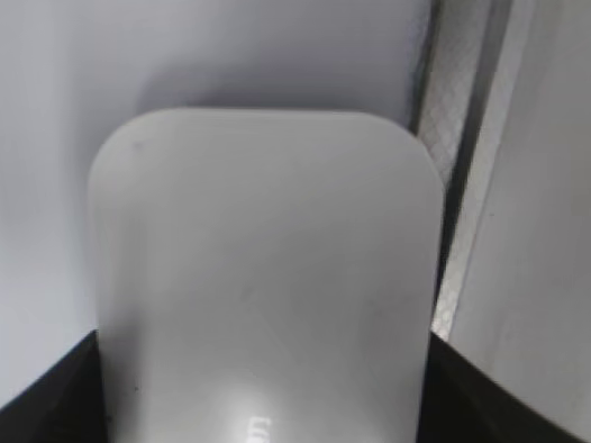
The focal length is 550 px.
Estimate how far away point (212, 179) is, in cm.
9.2
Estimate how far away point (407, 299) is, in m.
0.10
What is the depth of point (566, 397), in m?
0.15
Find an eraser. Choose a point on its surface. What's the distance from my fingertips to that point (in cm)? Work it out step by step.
Where the fingertips would meet: at (257, 365), depth ≈ 12.1 cm
Eraser: at (261, 326), depth ≈ 9.7 cm
Ahead = object depth − fingertip depth = 9.7 − 12.1 = -2.4 cm
Right of the fingertips ≈ 0.1 cm
Down from the fingertips ≈ -1.2 cm
Distance = √(ahead² + right² + down²) = √((-2.4)² + 0.1² + (-1.2)²) = 2.7 cm
